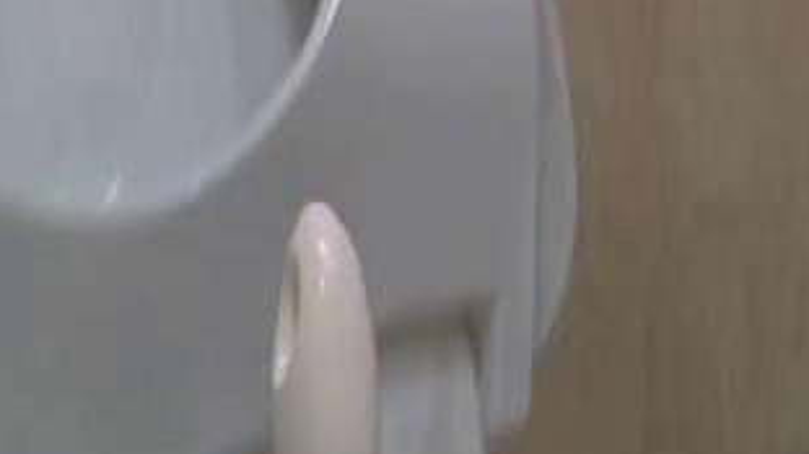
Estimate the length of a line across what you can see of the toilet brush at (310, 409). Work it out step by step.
Actual span ≈ 2.3 cm
Edges: (272, 411), (376, 408)
Apparent span = √((376 − 272)² + (411 − 408)²) = 104 px
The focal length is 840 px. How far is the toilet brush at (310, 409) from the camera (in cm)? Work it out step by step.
Depth = focal length × actual span ÷ apparent span = 840 × 2.3 ÷ 104 = 18.6 cm
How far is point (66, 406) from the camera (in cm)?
22.5
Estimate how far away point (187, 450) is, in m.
0.249
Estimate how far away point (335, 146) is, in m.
0.265
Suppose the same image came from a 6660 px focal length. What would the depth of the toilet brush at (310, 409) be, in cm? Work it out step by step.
Depth = focal length × actual span ÷ apparent span = 6660 × 2.3 ÷ 104 = 147.3 cm
